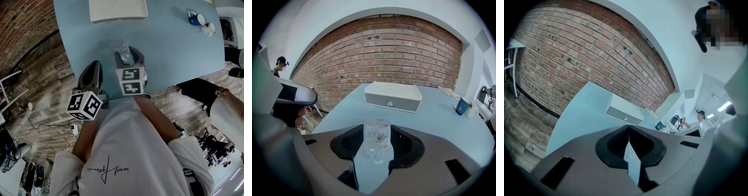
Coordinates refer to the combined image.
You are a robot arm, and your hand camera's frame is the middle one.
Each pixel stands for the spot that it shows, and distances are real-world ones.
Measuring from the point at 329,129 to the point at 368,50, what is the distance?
24.40 inches

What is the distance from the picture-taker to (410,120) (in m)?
0.191

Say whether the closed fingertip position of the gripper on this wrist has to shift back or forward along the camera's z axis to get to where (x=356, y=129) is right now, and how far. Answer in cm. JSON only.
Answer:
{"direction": "back", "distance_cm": 2.7}

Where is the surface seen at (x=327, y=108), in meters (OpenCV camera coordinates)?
(-1.093, 0.241, 1.066)

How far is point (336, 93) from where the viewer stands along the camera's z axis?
76.9 cm

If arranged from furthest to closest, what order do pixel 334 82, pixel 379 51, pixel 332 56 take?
pixel 334 82
pixel 332 56
pixel 379 51

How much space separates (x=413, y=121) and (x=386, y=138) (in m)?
0.123

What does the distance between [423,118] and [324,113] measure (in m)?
1.890

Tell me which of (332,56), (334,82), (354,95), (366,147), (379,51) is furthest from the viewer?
(334,82)

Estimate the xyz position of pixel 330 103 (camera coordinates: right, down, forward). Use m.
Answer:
(-0.856, 0.108, 0.932)

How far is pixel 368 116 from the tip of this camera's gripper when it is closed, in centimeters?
12.0

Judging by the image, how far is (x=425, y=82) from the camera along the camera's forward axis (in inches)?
18.36

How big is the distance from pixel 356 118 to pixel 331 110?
15.6cm

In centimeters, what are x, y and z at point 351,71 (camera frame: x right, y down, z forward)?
(-25.9, -28.5, 56.3)

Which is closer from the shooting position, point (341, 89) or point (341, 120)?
point (341, 120)

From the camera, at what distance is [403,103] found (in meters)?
0.214

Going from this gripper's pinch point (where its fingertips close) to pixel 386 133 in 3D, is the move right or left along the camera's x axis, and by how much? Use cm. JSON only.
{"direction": "right", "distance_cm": 3.9}

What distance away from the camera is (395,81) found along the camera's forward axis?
1.754 ft

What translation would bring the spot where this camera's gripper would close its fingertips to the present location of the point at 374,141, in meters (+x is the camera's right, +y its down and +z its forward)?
(0.004, 0.069, 0.033)

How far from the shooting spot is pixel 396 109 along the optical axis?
0.238 meters

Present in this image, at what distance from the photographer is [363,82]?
1.994 ft

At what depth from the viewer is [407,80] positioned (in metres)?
0.502

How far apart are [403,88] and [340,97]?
862mm

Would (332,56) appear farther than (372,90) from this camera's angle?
Yes

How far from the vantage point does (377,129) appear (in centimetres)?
16.7

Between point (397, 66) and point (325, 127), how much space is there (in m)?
0.634

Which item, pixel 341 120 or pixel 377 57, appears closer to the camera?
pixel 341 120
